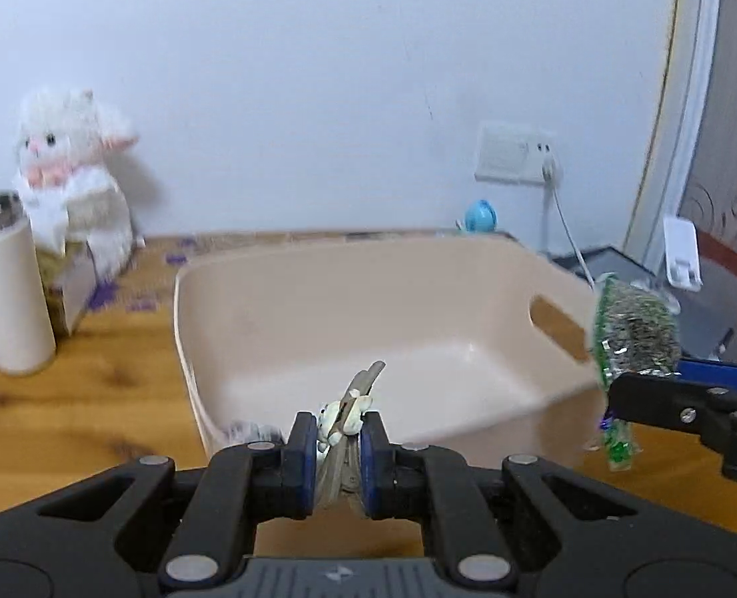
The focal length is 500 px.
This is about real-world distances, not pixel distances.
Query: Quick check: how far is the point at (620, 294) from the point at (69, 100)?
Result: about 53.9 centimeters
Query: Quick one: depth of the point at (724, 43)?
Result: about 64.8 centimeters
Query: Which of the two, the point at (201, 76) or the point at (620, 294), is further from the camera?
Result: the point at (201, 76)
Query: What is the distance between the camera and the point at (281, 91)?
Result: about 59.3 centimeters
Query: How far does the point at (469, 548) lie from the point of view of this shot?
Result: about 6.5 centimeters
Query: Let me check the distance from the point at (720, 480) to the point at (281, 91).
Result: about 65.5 centimeters
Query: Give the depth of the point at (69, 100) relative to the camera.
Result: about 43.8 centimeters
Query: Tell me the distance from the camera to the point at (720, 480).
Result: about 34.2 centimeters
